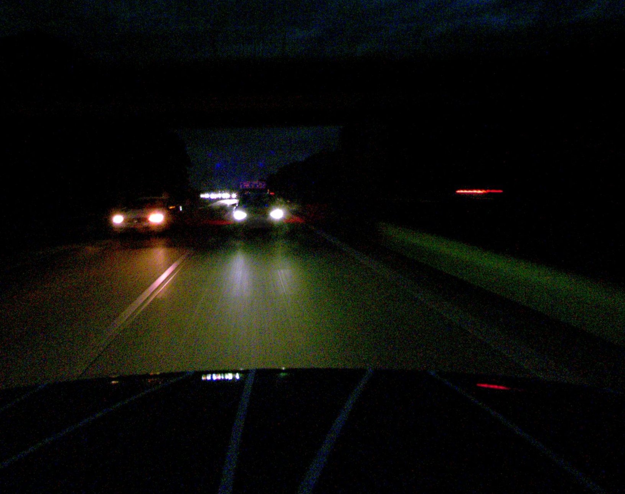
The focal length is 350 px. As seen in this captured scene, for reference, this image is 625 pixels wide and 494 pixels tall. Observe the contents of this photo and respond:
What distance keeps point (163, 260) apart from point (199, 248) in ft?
5.61

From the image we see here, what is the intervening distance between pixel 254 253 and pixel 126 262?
3175mm

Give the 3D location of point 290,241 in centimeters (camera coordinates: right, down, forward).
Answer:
(-66, -15, 1088)

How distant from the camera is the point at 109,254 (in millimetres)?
9089

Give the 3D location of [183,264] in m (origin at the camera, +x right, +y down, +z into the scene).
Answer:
(-2.95, 0.44, 7.85)

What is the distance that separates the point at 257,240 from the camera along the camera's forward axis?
11.2m

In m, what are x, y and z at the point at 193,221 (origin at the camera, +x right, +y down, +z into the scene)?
(-6.65, -1.34, 18.91)

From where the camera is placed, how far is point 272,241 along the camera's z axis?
11.1 m

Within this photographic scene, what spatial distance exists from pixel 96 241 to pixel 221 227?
5536 mm

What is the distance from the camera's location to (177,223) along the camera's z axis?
14.5 meters

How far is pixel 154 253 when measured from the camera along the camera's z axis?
924 centimetres

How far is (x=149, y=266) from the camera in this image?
767 cm

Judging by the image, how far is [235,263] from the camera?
26.8 feet

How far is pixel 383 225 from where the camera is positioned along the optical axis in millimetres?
9678

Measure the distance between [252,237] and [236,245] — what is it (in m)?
1.25

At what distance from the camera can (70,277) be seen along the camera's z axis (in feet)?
21.8

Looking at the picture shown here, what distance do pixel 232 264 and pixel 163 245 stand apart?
3951 millimetres

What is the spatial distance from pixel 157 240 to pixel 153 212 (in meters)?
1.38
